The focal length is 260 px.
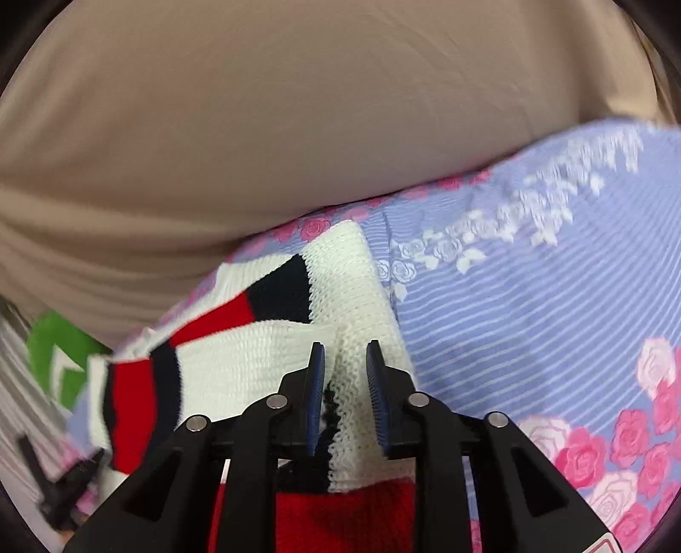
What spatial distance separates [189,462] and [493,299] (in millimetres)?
184

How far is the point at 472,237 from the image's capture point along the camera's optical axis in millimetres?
187

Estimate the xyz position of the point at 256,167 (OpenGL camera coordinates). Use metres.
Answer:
(-0.084, 0.118, -0.239)

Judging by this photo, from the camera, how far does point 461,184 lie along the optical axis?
0.230 metres

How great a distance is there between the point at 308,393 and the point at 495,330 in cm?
12.9

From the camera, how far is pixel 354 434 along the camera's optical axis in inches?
4.60

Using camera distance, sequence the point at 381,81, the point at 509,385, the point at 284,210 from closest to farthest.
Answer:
the point at 509,385, the point at 381,81, the point at 284,210

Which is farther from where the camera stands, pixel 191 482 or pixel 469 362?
pixel 469 362

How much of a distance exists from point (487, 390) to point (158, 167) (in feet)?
1.139

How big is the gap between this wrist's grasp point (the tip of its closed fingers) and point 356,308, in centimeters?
3.6

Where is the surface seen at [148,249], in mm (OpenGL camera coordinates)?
(-275, 50, -302)

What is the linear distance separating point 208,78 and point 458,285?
10.63 inches

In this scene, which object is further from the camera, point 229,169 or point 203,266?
point 203,266

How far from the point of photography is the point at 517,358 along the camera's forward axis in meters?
0.130

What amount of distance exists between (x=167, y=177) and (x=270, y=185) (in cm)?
11.9

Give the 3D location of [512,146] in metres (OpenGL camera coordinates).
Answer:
(0.200, 0.157, -0.222)

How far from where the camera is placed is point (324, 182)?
0.265 metres

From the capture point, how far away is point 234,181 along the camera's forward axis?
0.248 metres

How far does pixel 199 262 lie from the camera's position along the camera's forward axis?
1.175 ft

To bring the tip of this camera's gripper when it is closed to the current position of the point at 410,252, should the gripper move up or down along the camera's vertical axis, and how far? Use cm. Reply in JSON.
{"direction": "up", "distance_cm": 6.2}

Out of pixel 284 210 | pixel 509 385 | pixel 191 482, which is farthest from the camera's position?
pixel 284 210

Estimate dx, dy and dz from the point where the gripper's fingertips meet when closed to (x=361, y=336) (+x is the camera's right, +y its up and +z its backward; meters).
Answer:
(0.012, 0.007, -0.016)

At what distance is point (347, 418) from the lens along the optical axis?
0.124m

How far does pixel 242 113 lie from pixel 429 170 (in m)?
0.200

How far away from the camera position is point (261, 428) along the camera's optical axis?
0.211 feet

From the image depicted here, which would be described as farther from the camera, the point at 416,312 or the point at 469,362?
the point at 416,312

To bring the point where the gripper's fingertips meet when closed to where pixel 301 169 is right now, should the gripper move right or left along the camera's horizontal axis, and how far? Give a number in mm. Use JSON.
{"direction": "left", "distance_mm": 39}
